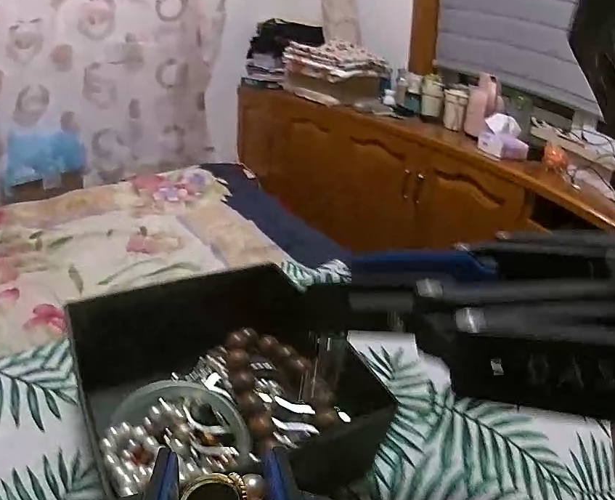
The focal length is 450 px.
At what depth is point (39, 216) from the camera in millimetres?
1103

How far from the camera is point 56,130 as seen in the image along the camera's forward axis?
1.71m

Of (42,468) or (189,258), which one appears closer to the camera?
(42,468)

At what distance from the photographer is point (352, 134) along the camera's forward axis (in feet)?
5.41

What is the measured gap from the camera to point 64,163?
66.47 inches

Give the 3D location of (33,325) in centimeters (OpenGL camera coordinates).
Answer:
(-49.2, -12.0, -69.0)

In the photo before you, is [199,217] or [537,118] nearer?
[199,217]

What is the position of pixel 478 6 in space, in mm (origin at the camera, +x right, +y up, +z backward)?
(737, 1032, -1564)

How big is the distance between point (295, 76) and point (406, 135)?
2.131 feet

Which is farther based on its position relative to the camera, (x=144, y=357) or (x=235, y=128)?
(x=235, y=128)

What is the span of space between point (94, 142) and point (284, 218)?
1.14 metres

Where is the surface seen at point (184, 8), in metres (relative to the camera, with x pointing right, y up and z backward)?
(-0.493, 1.151, -1.809)

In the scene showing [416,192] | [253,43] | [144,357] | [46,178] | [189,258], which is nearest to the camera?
[144,357]

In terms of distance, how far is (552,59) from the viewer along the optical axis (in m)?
1.39

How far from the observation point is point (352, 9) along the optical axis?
6.314 feet

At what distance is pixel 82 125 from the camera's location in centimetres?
177.5

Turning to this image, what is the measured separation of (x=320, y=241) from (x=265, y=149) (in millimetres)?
1107

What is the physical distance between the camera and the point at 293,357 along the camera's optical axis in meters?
0.24

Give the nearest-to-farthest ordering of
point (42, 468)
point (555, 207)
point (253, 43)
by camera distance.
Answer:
point (42, 468) < point (555, 207) < point (253, 43)

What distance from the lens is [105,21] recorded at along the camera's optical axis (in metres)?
1.65

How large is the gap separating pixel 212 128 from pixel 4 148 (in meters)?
1.01

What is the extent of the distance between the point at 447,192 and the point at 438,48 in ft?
2.78

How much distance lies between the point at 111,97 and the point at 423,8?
1.42m
